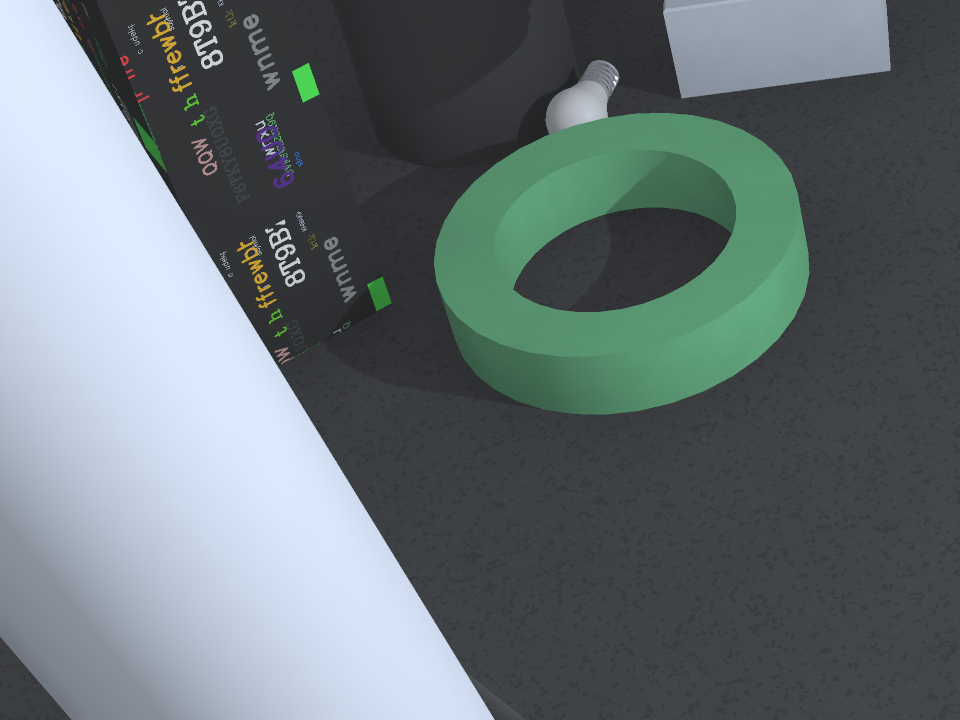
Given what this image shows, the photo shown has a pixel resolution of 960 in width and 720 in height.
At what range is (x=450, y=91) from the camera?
767 millimetres

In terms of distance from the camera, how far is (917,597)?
0.606 m

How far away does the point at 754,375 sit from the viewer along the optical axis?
2.234ft

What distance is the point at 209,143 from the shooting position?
677mm

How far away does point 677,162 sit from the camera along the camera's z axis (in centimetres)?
73.0

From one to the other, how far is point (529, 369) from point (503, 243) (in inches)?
2.38

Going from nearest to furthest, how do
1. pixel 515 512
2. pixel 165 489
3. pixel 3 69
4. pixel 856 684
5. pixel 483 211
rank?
pixel 3 69, pixel 165 489, pixel 856 684, pixel 515 512, pixel 483 211

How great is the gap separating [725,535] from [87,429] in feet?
1.139

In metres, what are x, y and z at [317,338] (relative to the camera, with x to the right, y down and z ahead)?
(-0.052, -0.007, 0.735)

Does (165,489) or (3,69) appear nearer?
(3,69)

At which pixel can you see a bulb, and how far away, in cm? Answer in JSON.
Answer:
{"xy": [583, 98], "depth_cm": 76.7}

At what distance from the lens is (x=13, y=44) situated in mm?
287

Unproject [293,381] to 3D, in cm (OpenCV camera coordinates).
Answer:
(-5.9, 0.7, 72.7)

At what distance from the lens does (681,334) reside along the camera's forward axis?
665 mm

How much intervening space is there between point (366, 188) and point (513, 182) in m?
0.075

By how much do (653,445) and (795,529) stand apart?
0.056 meters

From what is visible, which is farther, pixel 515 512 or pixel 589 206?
pixel 589 206

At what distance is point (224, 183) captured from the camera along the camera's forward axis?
68.7 cm
